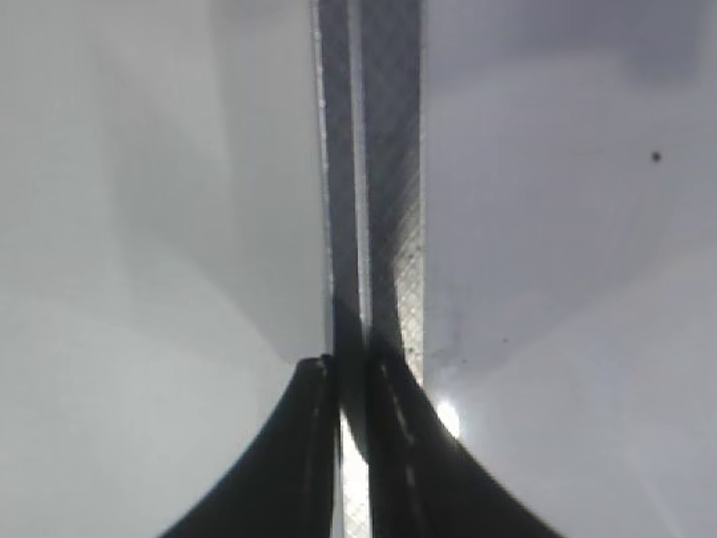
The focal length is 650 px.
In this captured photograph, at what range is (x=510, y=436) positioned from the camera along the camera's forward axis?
0.424ft

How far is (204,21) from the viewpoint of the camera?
98 mm

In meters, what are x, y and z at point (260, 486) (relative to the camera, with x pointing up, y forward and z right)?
(-0.026, 0.079, -0.012)

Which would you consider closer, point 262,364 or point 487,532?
point 487,532

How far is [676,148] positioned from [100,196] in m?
0.096

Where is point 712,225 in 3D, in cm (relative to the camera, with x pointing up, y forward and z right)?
(0.7, 11.4, 6.0)

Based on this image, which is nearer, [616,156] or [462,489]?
[462,489]

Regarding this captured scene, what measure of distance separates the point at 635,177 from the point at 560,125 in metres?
0.016

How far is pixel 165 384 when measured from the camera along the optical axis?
124mm

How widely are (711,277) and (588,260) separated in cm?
2.2

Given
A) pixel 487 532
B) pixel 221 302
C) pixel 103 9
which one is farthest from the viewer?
pixel 221 302

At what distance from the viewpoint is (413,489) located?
0.257 ft

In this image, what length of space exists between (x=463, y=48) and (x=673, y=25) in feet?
0.108

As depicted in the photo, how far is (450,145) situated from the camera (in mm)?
108

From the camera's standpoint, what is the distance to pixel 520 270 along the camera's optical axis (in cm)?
11.8

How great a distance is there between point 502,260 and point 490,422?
0.032 meters

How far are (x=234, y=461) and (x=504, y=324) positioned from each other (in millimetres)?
60

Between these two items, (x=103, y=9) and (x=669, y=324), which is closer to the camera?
(x=103, y=9)

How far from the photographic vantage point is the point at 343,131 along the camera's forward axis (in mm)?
106

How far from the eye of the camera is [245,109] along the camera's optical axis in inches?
4.12

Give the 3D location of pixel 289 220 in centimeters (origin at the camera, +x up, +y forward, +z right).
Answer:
(0.8, 11.3, -1.2)

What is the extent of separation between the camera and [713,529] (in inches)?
5.76

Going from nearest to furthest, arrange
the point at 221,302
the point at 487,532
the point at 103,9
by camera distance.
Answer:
the point at 487,532
the point at 103,9
the point at 221,302
